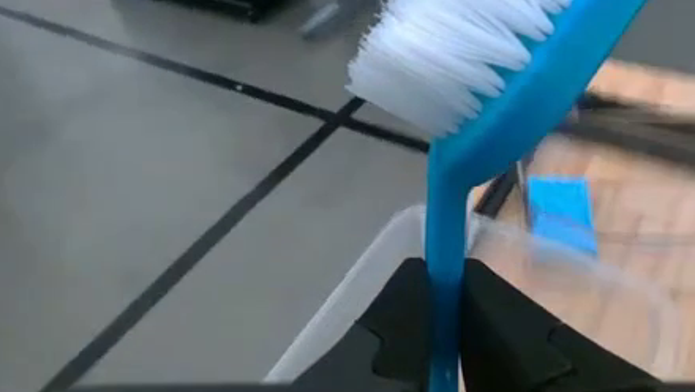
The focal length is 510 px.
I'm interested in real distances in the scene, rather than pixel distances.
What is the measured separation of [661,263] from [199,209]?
1627 mm

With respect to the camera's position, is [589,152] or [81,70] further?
[81,70]

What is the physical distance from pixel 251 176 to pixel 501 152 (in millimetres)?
1907

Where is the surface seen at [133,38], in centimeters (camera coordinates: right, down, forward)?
(-114.9, -85.2, 288.9)

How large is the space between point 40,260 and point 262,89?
110.5 centimetres

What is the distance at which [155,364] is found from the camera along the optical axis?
1444mm

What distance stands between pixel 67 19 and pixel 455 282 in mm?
3627

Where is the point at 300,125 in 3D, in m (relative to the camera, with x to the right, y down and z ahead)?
(-0.185, -0.289, 2.138)

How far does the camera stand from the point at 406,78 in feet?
0.278

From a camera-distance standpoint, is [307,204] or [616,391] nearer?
[616,391]

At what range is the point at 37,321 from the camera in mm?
1621

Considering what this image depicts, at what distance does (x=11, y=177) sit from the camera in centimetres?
215.4

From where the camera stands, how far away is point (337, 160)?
1.949m

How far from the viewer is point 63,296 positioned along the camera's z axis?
1676 mm

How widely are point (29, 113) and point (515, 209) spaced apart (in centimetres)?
257.3

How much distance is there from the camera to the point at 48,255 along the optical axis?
5.968 ft

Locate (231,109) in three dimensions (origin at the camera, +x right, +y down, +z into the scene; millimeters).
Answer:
(-496, -374, 2281)

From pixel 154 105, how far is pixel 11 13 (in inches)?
67.65

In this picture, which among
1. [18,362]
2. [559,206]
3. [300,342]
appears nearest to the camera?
[300,342]

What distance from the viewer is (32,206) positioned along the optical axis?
2.017 m

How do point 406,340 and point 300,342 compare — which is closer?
point 406,340

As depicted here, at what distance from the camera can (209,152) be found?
2.094 metres

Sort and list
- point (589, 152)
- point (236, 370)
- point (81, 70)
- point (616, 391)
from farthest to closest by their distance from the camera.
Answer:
point (81, 70) → point (236, 370) → point (589, 152) → point (616, 391)
